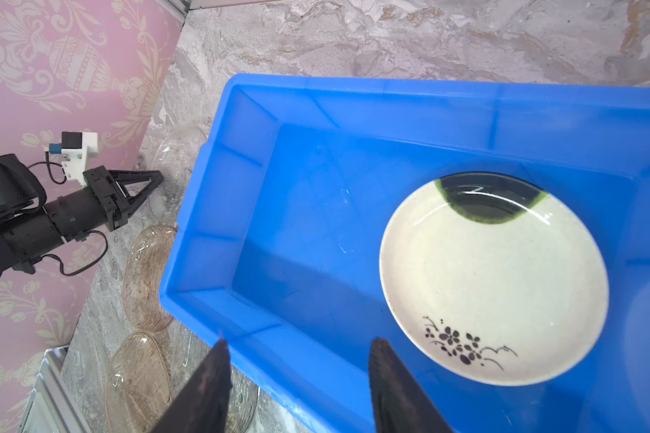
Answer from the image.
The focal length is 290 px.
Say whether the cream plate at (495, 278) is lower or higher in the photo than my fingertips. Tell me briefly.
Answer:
In the photo, the cream plate at (495, 278) appears higher than the fingertips.
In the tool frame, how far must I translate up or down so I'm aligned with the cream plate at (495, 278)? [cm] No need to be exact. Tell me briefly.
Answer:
It's 8 cm down.
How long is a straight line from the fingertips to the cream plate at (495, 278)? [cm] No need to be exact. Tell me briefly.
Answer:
The cream plate lies roughly 21 cm from the fingertips.
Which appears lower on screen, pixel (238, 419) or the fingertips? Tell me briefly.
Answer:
Pixel (238, 419) is lower in the picture.
